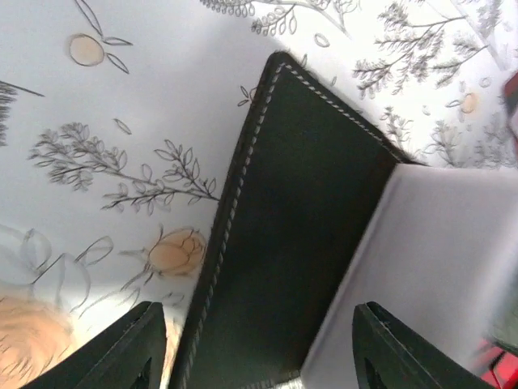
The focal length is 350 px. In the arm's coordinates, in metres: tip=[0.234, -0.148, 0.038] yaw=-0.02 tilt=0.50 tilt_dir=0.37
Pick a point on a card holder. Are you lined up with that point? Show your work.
Card holder: at (316, 158)
Going straight down, the gripper lands at: (224, 277)
Offset right in the picture ≈ 0.037 m
Offset up in the picture ≈ 0.037 m
Picture right, in the arm's axes = (cos(yaw), sin(yaw)) = (cos(-0.02), sin(-0.02)) = (1.000, -0.020)
Picture up, in the arm's axes = (-sin(yaw), cos(yaw)) = (0.020, 1.000)
Move = offset right × picture right + offset up × picture up = 0.037 × (1.000, -0.020) + 0.037 × (0.020, 1.000) = (0.038, 0.036) m
New position = tip + move = (0.234, -0.148) + (0.038, 0.036) = (0.272, -0.112) m
Distance to move = √(0.038² + 0.036²) = 0.052 m
Lined up (within 0.02 m)? 0.052 ≥ 0.02, so no
